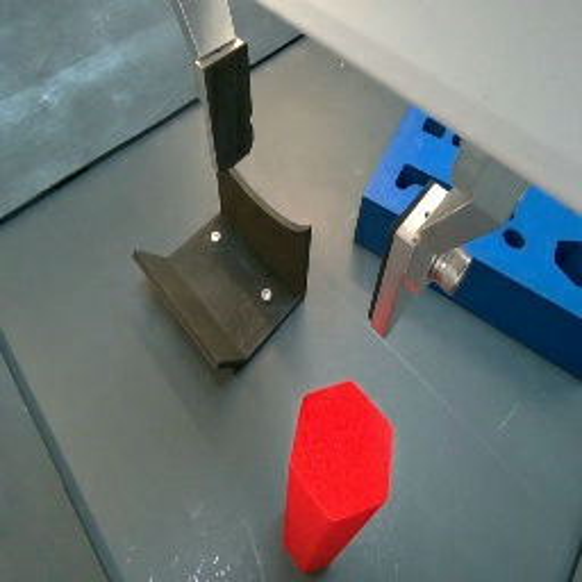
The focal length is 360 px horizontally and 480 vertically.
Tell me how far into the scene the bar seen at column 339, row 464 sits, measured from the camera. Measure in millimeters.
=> 129 mm
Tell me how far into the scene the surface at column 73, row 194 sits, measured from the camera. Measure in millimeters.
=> 402 mm
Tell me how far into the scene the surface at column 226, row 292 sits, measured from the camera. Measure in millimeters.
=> 338 mm
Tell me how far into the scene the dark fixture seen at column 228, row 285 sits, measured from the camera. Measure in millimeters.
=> 341 mm
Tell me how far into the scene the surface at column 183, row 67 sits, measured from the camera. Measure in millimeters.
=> 474 mm
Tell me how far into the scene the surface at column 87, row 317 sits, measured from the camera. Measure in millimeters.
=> 331 mm
